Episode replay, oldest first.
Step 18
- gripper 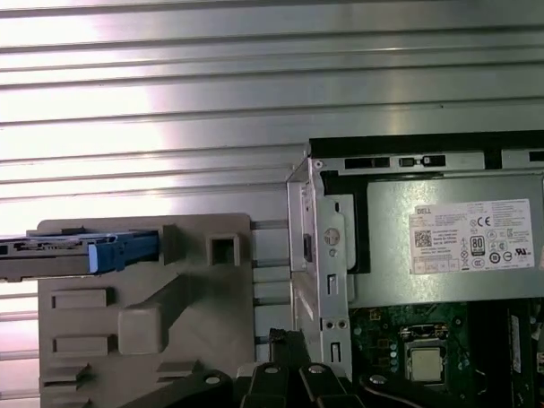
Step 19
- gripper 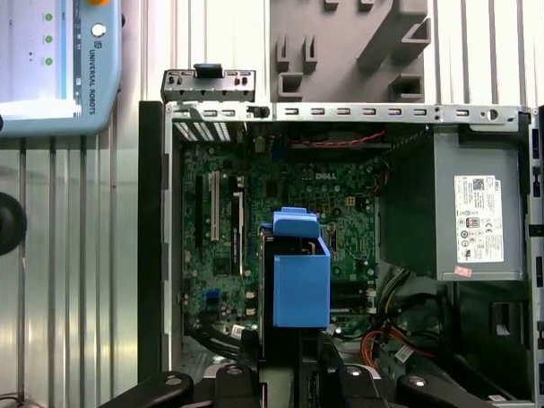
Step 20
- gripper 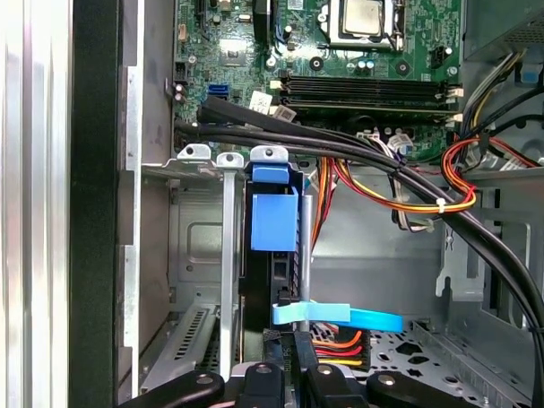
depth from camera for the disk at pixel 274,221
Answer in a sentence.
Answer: In this image, the depth of the disk at pixel 274,221 is roughly 16.3cm.
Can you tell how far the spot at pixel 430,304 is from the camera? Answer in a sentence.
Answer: The estimated depth of the spot at pixel 430,304 from the camera is 32.7cm.
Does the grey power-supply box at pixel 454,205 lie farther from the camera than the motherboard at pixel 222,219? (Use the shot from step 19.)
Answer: No.
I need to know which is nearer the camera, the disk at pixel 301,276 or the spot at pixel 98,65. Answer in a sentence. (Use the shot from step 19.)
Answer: Of the disk at pixel 301,276 and the spot at pixel 98,65, the shallower in depth is the disk at pixel 301,276.
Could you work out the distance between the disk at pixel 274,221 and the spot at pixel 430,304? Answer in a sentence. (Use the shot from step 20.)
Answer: A straight line from the disk at pixel 274,221 to the spot at pixel 430,304 would be 23.5cm long.
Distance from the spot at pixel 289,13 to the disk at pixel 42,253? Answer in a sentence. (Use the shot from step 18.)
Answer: In the real scene, the disk at pixel 42,253 and the spot at pixel 289,13 are separated by 32.8cm, point to point.
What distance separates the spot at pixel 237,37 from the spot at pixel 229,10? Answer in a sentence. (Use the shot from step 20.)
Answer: The Euclidean distance from the spot at pixel 237,37 to the spot at pixel 229,10 measures 2.2cm.
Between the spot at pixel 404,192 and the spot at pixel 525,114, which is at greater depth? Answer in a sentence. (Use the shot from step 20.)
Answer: Checking the spot at pixel 404,192 against the spot at pixel 525,114, the farther from the camera turns out to be the spot at pixel 525,114.
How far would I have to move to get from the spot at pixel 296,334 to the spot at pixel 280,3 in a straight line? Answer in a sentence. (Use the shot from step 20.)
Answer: The distance of the spot at pixel 296,334 from the spot at pixel 280,3 is about 27.1cm.
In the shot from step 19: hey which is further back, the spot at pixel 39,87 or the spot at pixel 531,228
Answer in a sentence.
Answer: Of the spot at pixel 39,87 and the spot at pixel 531,228, the camera is farther from the spot at pixel 39,87.
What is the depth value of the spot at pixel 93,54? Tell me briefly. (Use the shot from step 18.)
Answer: The depth at the spot at pixel 93,54 is 37.0cm.
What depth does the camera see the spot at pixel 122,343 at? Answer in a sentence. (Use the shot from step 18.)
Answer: Along the camera's viewing axis, the spot at pixel 122,343 is 22.0cm out.
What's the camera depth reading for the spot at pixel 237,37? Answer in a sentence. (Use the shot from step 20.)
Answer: The spot at pixel 237,37 lies at roughly 29.9cm from the camera.
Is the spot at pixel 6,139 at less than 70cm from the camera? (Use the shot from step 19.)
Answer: Yes.
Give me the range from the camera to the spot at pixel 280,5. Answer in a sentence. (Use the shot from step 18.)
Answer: The z-distance from the camera to the spot at pixel 280,5 is 37.8cm.
